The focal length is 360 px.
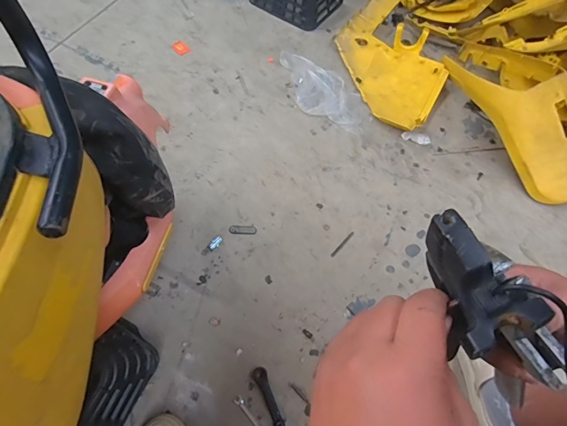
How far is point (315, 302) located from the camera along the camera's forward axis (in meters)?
0.866

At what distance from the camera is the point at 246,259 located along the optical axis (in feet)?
2.998

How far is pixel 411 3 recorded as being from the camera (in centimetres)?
146.1

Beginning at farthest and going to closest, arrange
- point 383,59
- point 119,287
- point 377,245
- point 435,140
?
point 383,59, point 435,140, point 377,245, point 119,287

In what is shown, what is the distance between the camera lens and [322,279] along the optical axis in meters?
0.896

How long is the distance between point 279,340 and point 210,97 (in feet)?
2.560

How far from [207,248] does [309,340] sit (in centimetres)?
33.6

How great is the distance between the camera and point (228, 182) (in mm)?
1020

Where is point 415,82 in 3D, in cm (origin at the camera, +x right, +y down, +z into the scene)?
(45.3, -44.6, 124.5)

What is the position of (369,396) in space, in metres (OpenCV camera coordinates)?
(0.044, 0.093, 0.184)

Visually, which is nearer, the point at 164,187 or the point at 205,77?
the point at 164,187

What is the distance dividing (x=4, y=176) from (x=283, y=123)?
3.076ft

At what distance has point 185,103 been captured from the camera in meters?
1.159

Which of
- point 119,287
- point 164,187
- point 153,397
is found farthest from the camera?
point 153,397

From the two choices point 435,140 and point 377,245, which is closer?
point 377,245

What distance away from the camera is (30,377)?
0.338 m

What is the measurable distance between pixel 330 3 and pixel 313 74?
39.9 centimetres

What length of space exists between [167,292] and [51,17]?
46.95 inches

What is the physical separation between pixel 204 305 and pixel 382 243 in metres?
0.479

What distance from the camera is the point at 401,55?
1.294 meters

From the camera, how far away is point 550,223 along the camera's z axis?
1018 mm

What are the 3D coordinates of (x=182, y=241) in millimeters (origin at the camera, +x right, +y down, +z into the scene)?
(-258, 71, 927)
